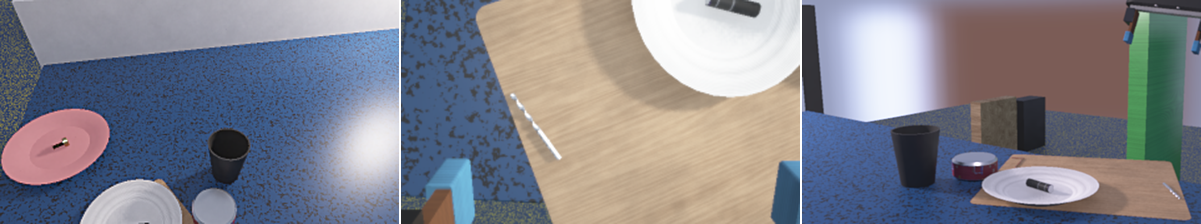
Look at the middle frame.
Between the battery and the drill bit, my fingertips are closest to the drill bit.
